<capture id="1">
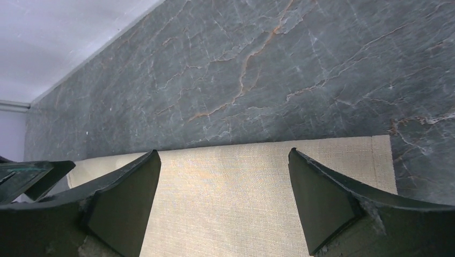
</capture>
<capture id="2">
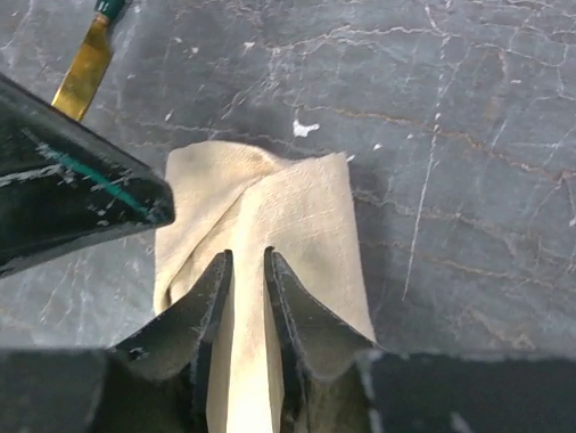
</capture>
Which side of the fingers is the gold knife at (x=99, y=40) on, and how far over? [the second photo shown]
left by 7.4 centimeters
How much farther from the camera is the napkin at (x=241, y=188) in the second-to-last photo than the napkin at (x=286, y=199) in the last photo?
6.6 centimeters
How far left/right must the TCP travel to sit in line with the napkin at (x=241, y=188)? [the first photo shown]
right by 1.6 centimeters
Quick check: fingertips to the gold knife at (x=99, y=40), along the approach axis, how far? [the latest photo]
13.2 centimeters
